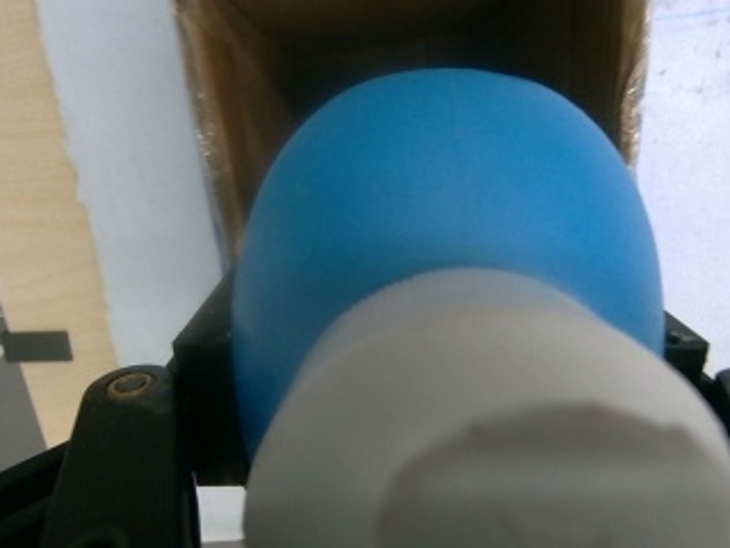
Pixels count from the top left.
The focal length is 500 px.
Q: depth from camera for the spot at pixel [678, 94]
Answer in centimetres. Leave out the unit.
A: 26.1
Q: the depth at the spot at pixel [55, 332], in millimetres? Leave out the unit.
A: 315
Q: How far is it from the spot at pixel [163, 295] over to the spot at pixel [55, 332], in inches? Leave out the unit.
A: 3.2
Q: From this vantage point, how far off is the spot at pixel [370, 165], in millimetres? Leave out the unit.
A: 81
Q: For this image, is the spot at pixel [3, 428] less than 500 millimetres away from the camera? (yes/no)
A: No.
